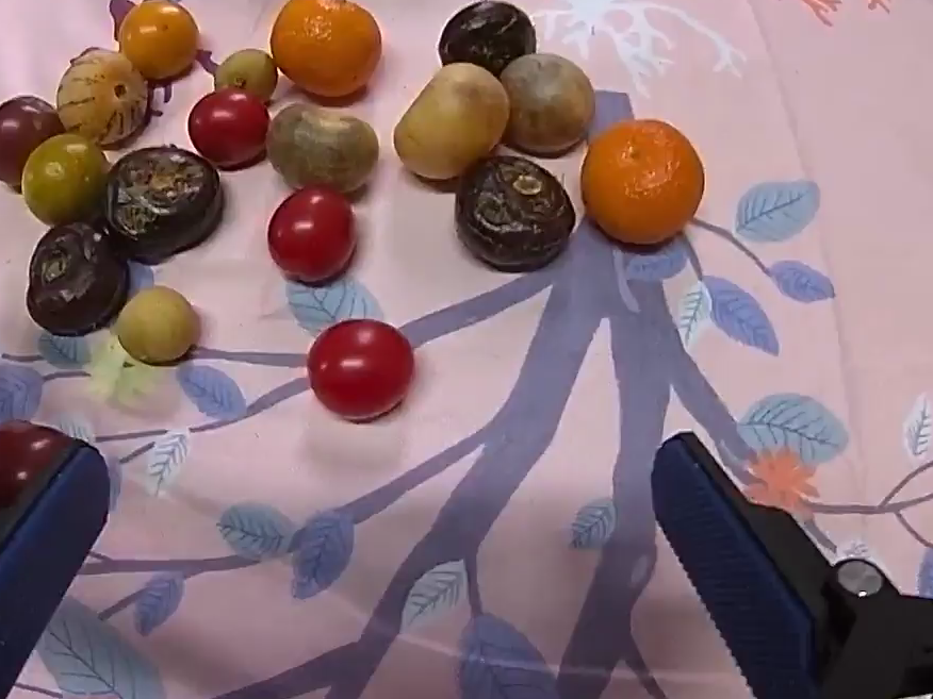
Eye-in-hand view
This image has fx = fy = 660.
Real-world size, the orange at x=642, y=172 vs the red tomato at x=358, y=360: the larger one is the orange.
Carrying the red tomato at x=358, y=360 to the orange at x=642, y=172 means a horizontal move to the right in the frame.
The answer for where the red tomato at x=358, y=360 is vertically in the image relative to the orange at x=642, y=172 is down.
